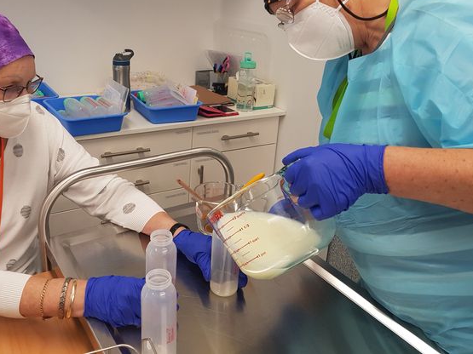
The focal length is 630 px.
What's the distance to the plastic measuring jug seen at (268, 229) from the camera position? about 98.1 cm
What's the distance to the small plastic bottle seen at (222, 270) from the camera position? about 109.1 cm
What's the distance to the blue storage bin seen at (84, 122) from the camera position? about 180.4 cm
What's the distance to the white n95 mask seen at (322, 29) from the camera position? about 112.0 cm
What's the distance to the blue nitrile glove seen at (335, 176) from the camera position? about 96.7 cm
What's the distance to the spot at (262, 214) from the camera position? about 100.8 cm
